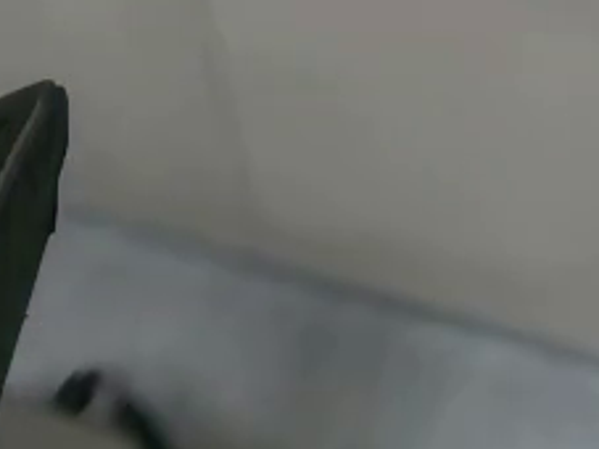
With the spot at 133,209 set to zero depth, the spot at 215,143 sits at -0.15 m.
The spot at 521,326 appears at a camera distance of 0.76 m.
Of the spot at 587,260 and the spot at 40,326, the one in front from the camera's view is the spot at 587,260.
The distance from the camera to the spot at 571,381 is 0.83 m.
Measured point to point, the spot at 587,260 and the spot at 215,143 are 0.32 m apart.
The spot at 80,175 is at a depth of 0.89 m.
